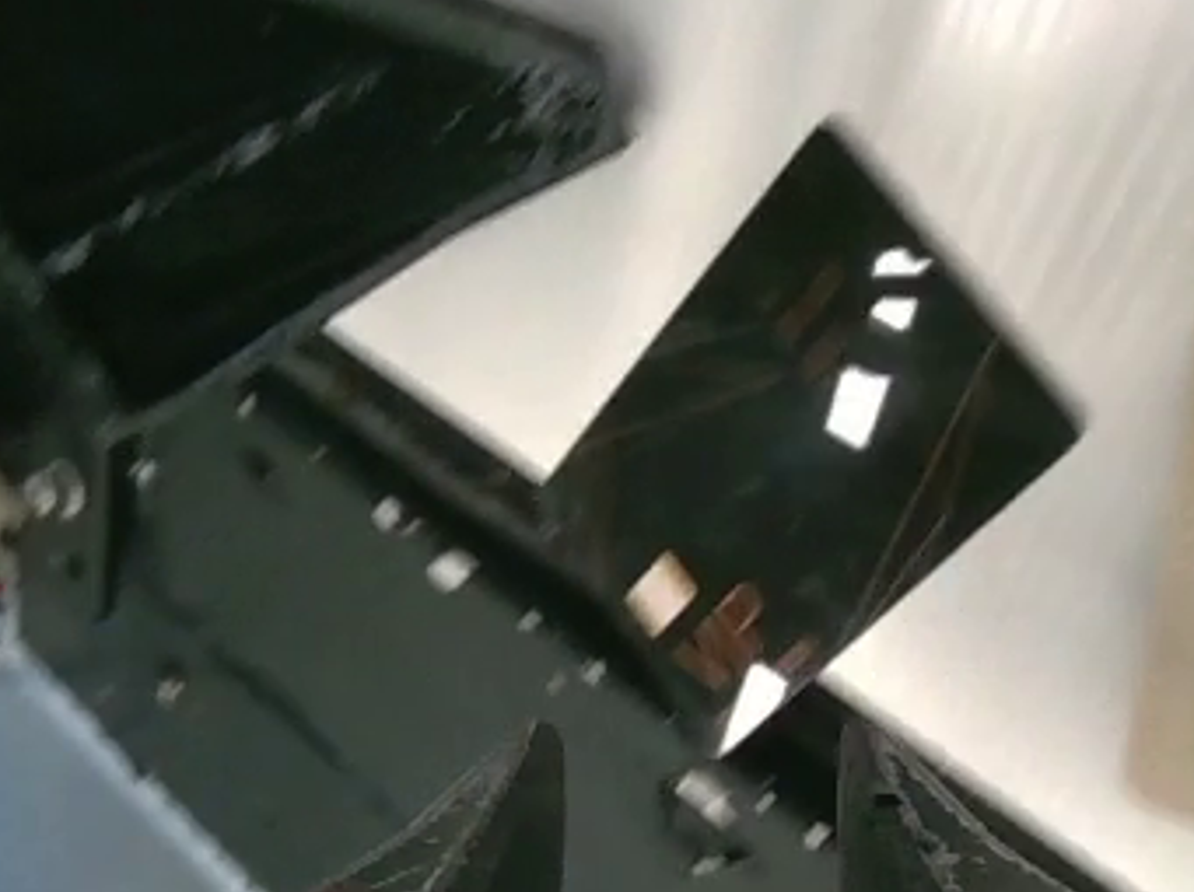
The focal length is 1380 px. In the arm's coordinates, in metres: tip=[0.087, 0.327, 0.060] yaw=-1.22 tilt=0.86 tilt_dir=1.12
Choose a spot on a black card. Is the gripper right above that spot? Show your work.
Black card: at (824, 418)
Where the gripper would land: (942, 631)
Offset right in the image ≈ -0.020 m
Offset up in the image ≈ 0.027 m
Image right, in the arm's axes = (cos(yaw), sin(yaw)) = (cos(-1.22), sin(-1.22)) = (0.344, -0.939)
Image up, in the arm's axes = (-sin(yaw), cos(yaw)) = (0.939, 0.344)
Move = offset right · image right + offset up · image up = -0.020 · (0.344, -0.939) + 0.027 · (0.939, 0.344) = (0.018, 0.028) m
New position = tip + move = (0.087, 0.327) + (0.018, 0.028) = (0.105, 0.355) m
Distance to move = √(0.018² + 0.028²) = 0.033 m
Lined up (within 0.02 m)? 0.033 ≥ 0.02, so no
